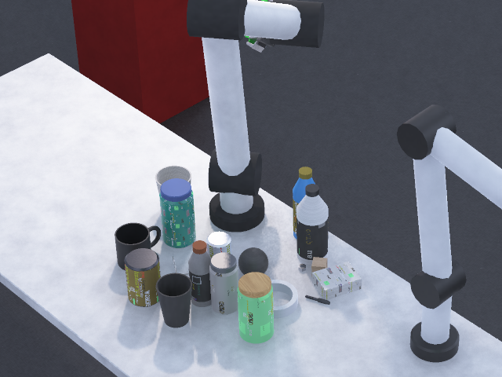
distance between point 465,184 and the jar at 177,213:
186 cm
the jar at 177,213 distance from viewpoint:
339 cm
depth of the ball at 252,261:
333 cm
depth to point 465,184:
504 cm
